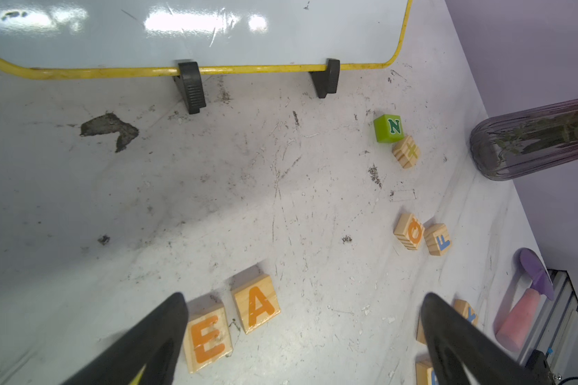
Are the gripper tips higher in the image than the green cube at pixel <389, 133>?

Nope.

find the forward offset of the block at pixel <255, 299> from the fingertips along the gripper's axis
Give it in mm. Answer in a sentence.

The along-axis distance from the fingertips to the block at pixel <255, 299> works out to 59 mm.

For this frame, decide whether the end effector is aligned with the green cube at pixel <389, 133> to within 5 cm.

nope

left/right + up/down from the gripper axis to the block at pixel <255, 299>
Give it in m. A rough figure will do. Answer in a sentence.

In the gripper frame, pointing the fingers straight at the block at pixel <255, 299> calls for a shift of 0.04 m to the left and 0.07 m down.

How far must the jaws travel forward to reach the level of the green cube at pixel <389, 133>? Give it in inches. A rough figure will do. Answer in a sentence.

Ignoring sideways offset, the green cube at pixel <389, 133> is ahead of the fingertips along the gripper's pointing direction by 8 in.

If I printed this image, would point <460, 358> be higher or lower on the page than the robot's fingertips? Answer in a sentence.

Point <460, 358> is lower in the image.

